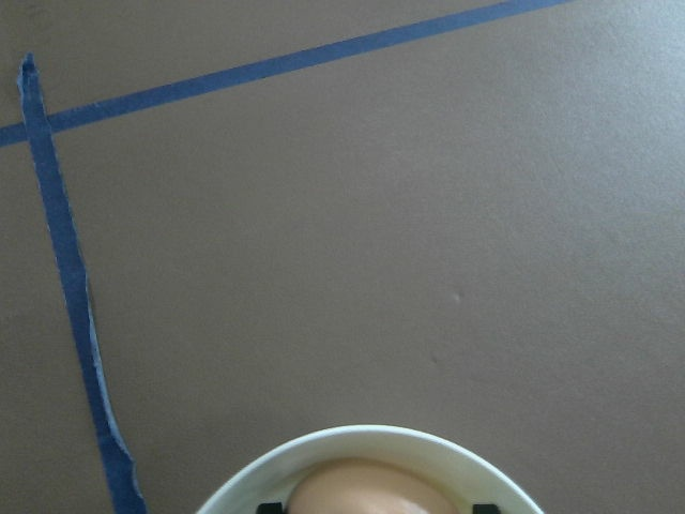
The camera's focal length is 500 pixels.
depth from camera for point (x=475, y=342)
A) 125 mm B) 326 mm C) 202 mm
C
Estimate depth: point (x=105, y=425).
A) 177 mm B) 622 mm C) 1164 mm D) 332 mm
A
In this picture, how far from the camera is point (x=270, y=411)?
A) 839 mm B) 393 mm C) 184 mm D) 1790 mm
C
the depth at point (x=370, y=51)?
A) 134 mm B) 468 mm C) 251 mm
C
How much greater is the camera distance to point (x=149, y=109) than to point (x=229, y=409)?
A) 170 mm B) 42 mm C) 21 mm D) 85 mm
B
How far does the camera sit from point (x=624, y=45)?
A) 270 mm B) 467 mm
A
